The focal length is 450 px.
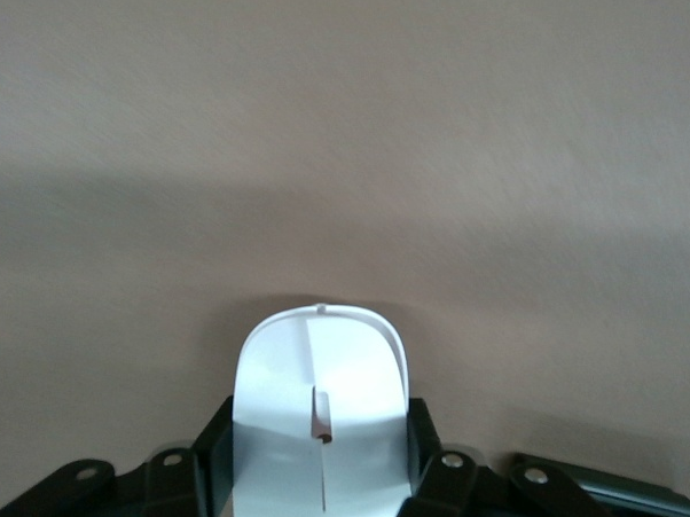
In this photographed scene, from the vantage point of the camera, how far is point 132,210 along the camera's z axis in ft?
0.52

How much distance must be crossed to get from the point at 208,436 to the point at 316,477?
34 mm

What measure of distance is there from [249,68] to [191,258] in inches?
2.69

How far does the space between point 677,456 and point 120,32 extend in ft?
0.84

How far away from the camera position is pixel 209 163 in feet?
0.51

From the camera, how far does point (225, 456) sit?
0.13 m

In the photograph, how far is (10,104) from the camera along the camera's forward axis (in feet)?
0.50

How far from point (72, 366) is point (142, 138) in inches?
3.47

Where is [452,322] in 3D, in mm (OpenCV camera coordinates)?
(39, 24, 162)

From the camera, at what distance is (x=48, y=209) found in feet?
0.52

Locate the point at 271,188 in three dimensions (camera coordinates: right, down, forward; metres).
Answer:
(-0.026, -0.024, 0.156)

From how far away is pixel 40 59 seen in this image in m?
0.15

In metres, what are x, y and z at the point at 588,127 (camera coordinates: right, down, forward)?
(0.085, -0.045, 0.153)

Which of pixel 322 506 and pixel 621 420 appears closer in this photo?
pixel 322 506

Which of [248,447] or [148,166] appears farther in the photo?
[148,166]

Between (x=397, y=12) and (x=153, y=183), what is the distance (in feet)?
0.33

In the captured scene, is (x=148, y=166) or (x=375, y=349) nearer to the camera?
(x=375, y=349)

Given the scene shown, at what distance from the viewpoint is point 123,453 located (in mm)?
170

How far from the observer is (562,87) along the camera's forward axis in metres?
0.15

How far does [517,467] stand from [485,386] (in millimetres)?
56

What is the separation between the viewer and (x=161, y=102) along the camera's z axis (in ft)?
0.50
